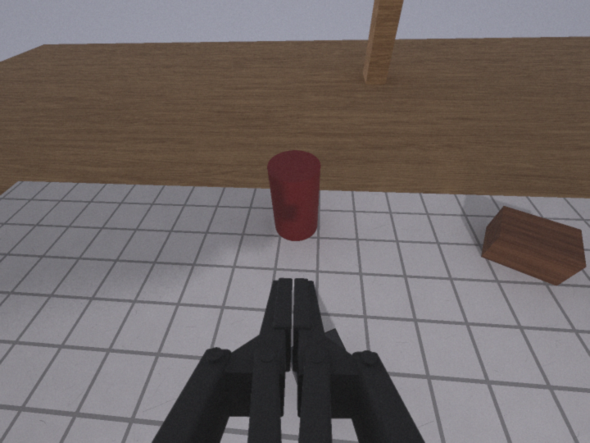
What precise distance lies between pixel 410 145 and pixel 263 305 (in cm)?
195.9

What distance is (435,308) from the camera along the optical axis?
0.781 feet

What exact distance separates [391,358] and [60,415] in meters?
0.260

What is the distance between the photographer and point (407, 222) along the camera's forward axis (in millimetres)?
308

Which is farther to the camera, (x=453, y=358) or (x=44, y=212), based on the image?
(x=44, y=212)

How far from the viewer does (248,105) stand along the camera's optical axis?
2404mm

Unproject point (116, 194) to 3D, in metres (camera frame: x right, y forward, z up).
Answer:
(-0.251, 0.359, 0.038)

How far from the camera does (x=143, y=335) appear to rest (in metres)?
0.230

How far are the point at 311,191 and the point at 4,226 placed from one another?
0.396 metres

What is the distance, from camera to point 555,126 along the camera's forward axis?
6.513 feet

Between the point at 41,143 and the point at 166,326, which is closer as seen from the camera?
the point at 166,326

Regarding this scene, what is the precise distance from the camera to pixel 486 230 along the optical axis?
293 millimetres

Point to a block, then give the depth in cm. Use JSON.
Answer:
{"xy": [534, 245], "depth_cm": 23.8}

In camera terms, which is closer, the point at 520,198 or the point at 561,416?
the point at 561,416

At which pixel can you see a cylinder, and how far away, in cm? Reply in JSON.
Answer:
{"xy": [295, 194], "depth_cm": 24.0}

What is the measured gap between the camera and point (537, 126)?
199.3 cm

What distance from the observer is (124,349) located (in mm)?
222

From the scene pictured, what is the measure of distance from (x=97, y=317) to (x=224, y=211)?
0.552ft

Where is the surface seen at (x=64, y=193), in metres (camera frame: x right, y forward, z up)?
(-0.331, 0.365, 0.041)
